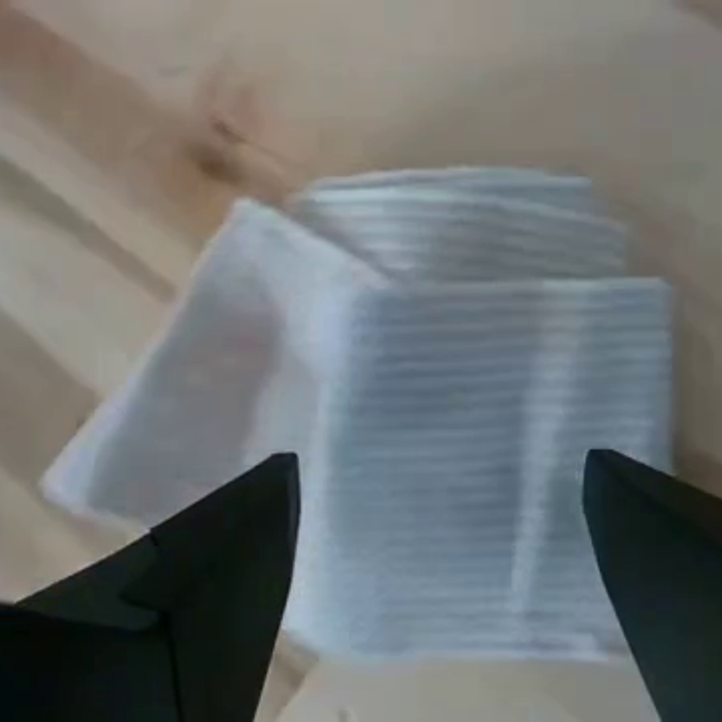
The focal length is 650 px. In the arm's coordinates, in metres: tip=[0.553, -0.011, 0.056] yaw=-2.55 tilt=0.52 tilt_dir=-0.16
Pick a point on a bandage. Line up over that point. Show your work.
Bandage: pixel (432, 402)
Going straight down, the gripper lands at: (466, 469)
Offset right in the image ≈ -0.005 m
Offset up in the image ≈ 0.013 m
Image right, in the arm's axes = (cos(yaw), sin(yaw)) = (cos(-2.55), sin(-2.55)) = (-0.830, -0.558)
Image up, in the arm's axes = (-sin(yaw), cos(yaw)) = (0.558, -0.830)
Move = offset right × image right + offset up × image up = -0.005 × (-0.830, -0.558) + 0.013 × (0.558, -0.830) = (0.011, -0.008) m
Goal = tip + move = (0.553, -0.011) + (0.011, -0.008) = (0.564, -0.019) m
Distance to move = √(0.011² + (-0.008)²) = 0.014 m
Lined up before moving (within 0.02 m)? 0.014 < 0.02, so yes
